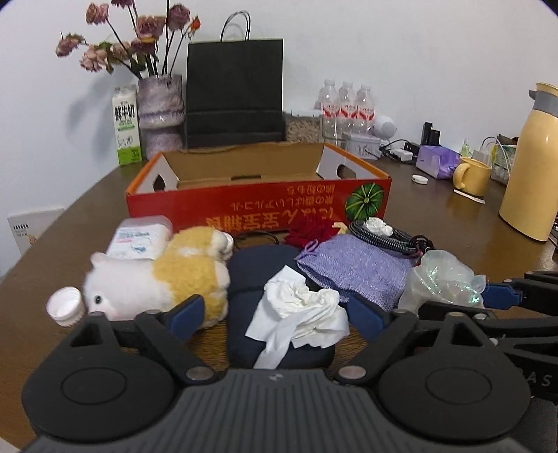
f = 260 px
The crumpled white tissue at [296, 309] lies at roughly 16 cm from the camera.
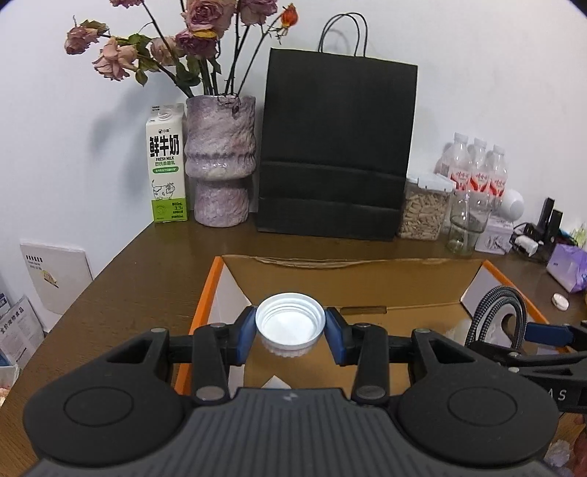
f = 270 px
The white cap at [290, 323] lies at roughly 14 cm from the camera.
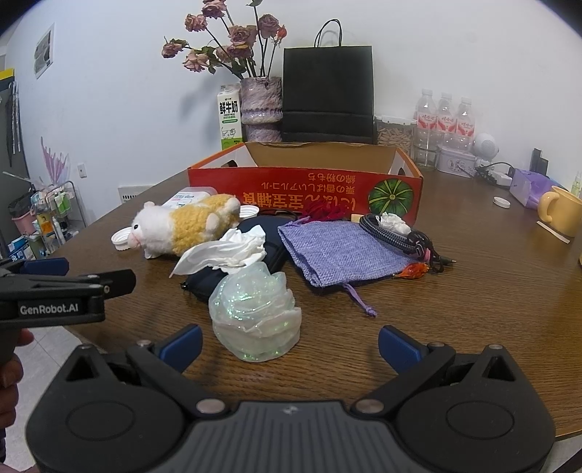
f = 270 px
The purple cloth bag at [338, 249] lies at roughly 26 cm from the camera.
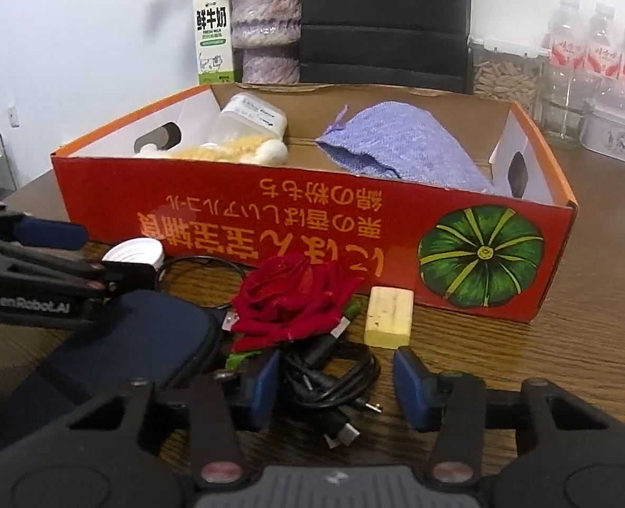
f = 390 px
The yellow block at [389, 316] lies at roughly 19 cm from the camera.
